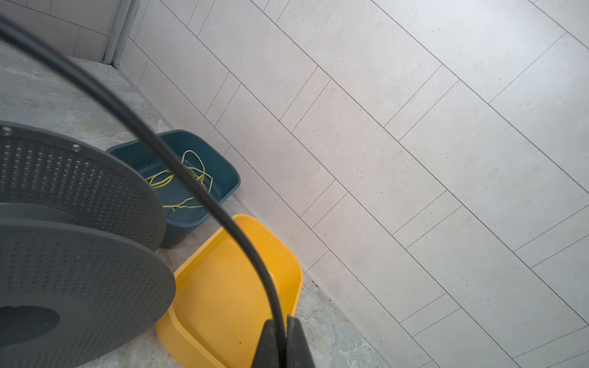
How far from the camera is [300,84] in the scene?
0.529 m

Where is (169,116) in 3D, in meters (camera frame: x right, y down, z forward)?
(-0.334, -0.165, 0.648)

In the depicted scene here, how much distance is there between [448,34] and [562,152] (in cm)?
25.0

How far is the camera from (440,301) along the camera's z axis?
515mm

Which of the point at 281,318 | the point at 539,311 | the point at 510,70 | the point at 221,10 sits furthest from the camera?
the point at 221,10

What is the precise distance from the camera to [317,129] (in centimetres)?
53.4

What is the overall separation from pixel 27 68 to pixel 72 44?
7.53 inches

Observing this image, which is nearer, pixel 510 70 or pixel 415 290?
pixel 510 70

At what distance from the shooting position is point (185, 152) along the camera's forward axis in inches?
20.78

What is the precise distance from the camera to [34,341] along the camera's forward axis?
0.128 metres

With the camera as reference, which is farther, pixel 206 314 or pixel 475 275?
pixel 475 275

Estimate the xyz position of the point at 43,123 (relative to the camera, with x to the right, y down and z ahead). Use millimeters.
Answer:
(-399, -90, 376)

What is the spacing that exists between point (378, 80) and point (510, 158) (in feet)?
0.834

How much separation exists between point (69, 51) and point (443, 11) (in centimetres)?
80.4

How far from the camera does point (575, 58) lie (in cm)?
39.1

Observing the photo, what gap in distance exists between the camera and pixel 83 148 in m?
0.152

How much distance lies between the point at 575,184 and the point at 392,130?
28.5 centimetres

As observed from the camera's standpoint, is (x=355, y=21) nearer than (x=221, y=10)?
Yes

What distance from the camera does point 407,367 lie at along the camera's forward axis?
22.08 inches

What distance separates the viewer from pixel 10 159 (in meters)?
0.137

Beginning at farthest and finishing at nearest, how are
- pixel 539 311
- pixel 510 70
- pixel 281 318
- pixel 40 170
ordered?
1. pixel 539 311
2. pixel 510 70
3. pixel 40 170
4. pixel 281 318

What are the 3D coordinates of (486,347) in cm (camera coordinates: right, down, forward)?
(38.5, 30.7, 50.1)

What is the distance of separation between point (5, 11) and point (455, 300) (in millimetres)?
1028
